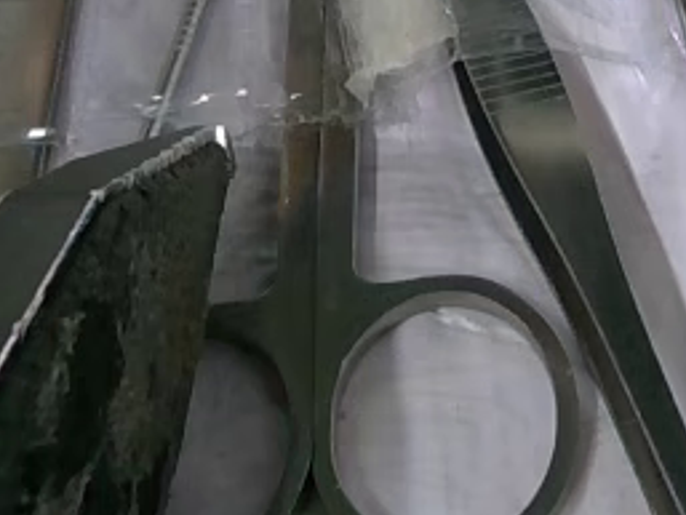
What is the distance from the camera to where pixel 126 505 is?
0.085 metres

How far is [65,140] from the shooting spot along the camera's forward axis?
0.372 feet

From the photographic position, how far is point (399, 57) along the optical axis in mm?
113

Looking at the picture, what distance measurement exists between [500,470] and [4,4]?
3.19 inches

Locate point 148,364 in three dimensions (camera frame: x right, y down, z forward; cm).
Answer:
(-1.5, 0.8, 9.0)

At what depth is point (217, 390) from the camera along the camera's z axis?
9.5 centimetres

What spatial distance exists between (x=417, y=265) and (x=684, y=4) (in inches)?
1.69

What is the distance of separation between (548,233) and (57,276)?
0.151 ft

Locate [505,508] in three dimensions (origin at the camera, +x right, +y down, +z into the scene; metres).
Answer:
(0.013, 0.019, 0.085)

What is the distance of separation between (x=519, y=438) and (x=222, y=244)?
0.034 m

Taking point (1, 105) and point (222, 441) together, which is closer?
point (222, 441)

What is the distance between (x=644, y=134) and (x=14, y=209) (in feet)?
0.194

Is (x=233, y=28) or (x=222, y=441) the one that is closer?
(x=222, y=441)

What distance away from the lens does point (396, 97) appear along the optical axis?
110 mm

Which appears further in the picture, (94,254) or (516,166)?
(516,166)

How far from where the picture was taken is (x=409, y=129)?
108mm

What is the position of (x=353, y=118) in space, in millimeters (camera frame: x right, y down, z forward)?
(1, -15, 109)

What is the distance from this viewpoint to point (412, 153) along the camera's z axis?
10.6 centimetres

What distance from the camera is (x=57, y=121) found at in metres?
0.114

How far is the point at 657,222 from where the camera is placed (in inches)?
3.81
